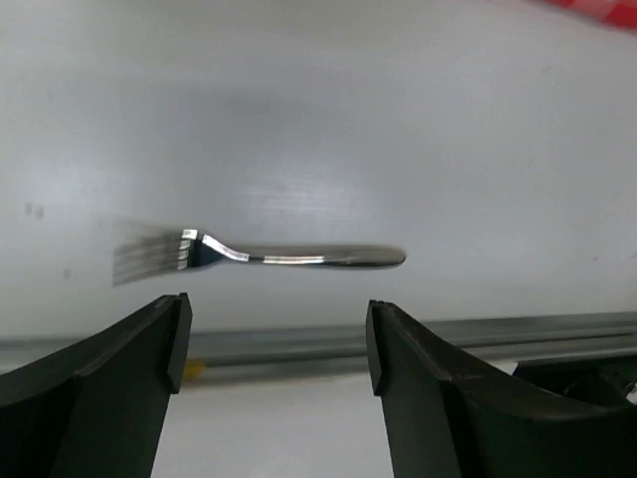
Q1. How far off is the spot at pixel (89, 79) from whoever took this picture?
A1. Approx. 21.7 centimetres.

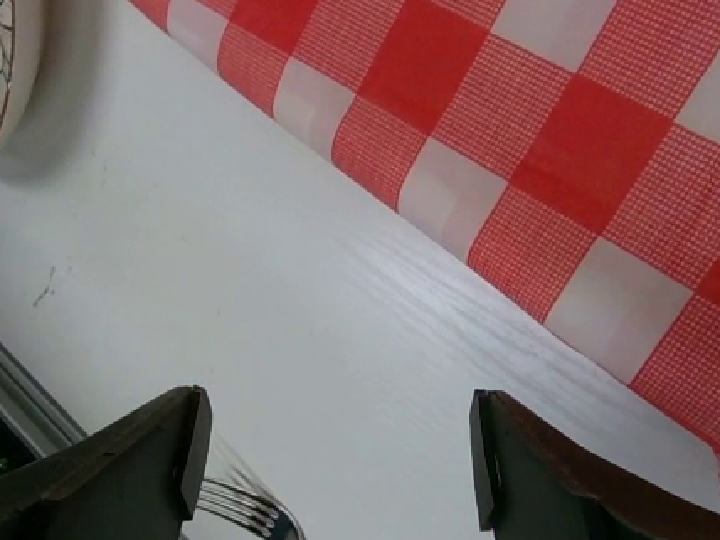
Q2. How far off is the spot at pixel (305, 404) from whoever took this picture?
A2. Approx. 28.5 centimetres.

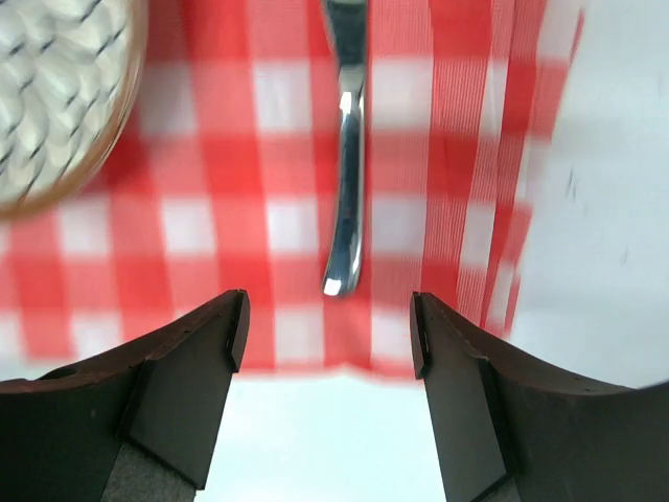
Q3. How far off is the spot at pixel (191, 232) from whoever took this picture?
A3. Approx. 21.4 centimetres.

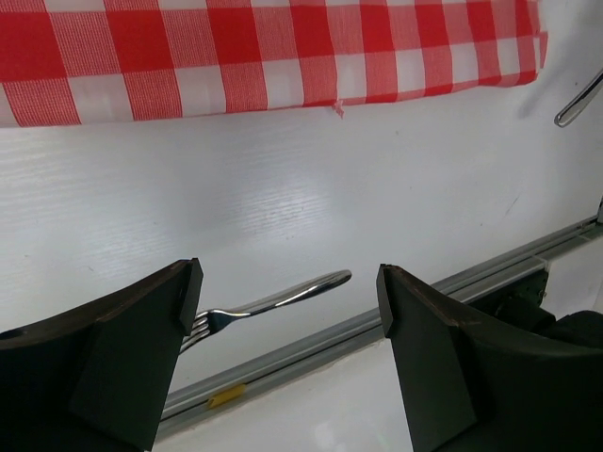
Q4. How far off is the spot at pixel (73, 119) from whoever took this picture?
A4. Approx. 20.5 centimetres.

